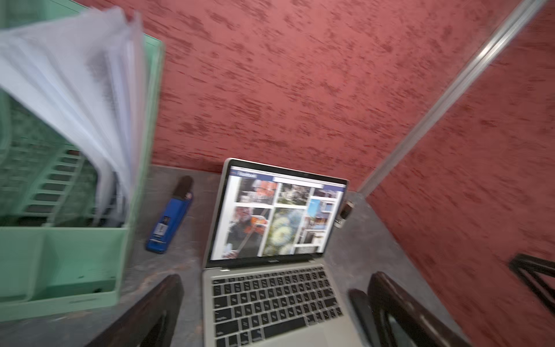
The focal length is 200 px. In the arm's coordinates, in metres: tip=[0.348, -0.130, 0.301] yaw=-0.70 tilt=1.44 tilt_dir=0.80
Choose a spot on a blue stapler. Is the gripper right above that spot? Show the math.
Blue stapler: pixel (169, 221)
Spot straight below the gripper: below the picture
Error right in the picture ≈ -0.100 m
Error up in the picture ≈ 0.199 m
Picture right, in the arm's axes = (cos(yaw), sin(yaw)) = (cos(-0.70), sin(-0.70)) = (0.765, -0.644)
Picture up, in the arm's axes = (-sin(yaw), cos(yaw)) = (0.644, 0.765)
Move = error right * picture right + error up * picture up = -0.100 * (0.765, -0.644) + 0.199 * (0.644, 0.765) = (0.052, 0.217) m
New position = tip + move = (0.348, -0.130) + (0.052, 0.217) = (0.400, 0.087) m
Length of the move = sqrt(0.052^2 + 0.217^2) = 0.223 m
Lined up (within 0.02 m)? 0.223 >= 0.02, so no
